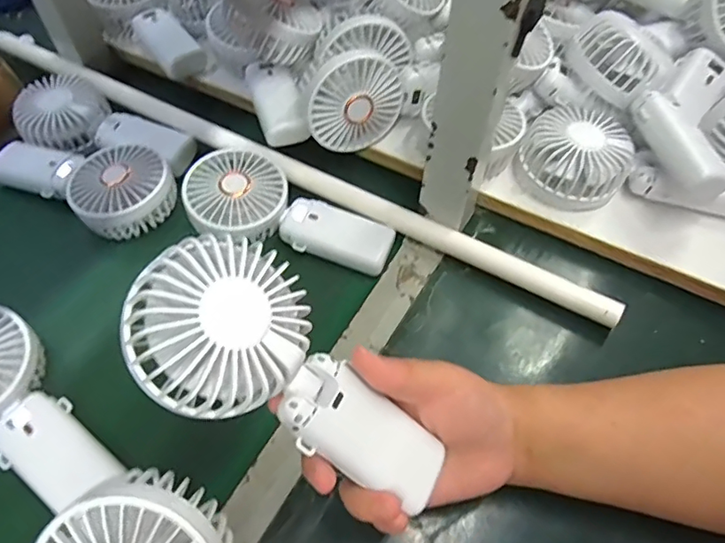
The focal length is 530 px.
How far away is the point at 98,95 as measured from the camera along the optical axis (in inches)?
21.01

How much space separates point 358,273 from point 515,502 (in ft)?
0.685

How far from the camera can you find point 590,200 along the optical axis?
1.461 ft

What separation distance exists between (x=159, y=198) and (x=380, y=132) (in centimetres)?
20.3

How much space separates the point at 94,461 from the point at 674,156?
1.533 ft

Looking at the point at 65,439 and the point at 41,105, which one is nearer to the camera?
the point at 65,439

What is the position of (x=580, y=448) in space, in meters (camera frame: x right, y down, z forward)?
(0.122, 0.100, 0.306)

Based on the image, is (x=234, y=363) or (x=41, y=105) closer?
(x=234, y=363)

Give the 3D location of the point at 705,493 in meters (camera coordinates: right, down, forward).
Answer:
(0.191, 0.124, 0.309)

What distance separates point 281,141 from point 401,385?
0.939 ft

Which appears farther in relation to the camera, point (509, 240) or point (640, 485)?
point (509, 240)

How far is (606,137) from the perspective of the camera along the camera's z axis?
1.449ft

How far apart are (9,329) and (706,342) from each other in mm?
519

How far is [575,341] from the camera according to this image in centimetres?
42.2

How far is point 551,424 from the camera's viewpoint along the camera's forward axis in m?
0.307

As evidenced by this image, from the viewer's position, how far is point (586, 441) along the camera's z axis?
0.306 m

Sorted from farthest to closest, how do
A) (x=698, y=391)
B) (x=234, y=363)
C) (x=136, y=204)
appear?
1. (x=136, y=204)
2. (x=698, y=391)
3. (x=234, y=363)

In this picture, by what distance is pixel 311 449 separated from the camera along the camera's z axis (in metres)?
0.269

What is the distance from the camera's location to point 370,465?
27.0 cm

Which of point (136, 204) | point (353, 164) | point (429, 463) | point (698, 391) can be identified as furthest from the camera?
point (353, 164)

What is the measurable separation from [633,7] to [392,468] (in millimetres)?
482

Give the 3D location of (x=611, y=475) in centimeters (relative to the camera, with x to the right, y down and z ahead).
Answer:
(14.1, 11.6, 31.0)

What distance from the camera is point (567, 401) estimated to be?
0.317 m
